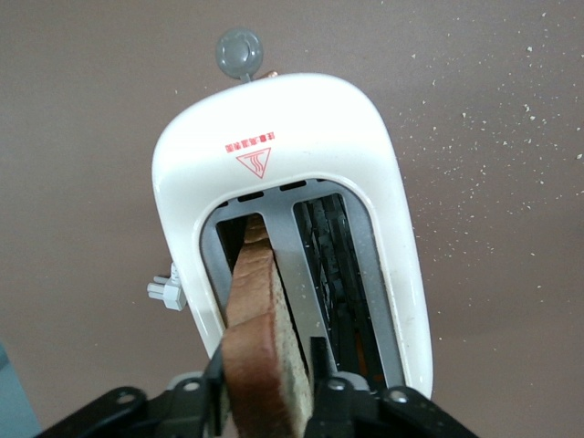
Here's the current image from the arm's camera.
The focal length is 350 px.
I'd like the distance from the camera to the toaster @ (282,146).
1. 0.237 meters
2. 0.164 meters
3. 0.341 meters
2
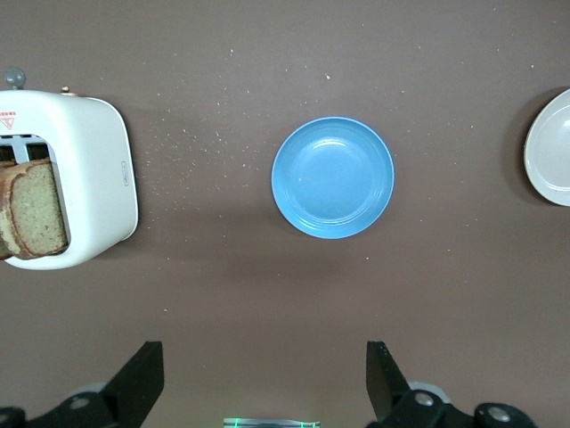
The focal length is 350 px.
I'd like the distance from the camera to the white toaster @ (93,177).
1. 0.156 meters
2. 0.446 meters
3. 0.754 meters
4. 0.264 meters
2
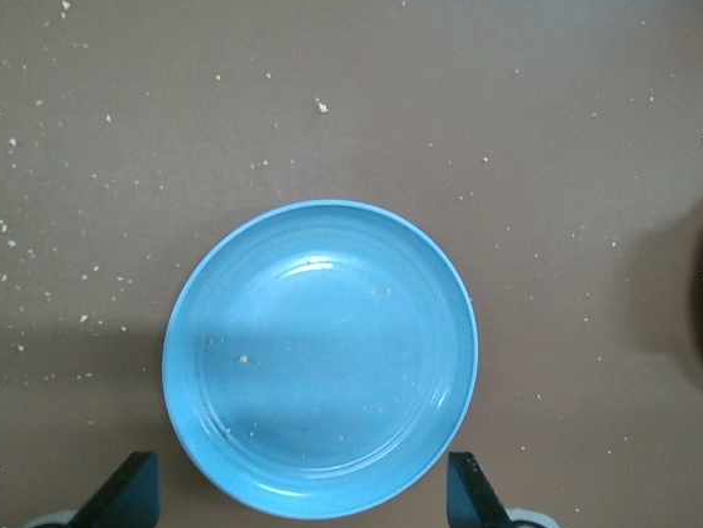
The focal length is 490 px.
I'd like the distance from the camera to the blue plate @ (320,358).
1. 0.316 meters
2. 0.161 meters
1
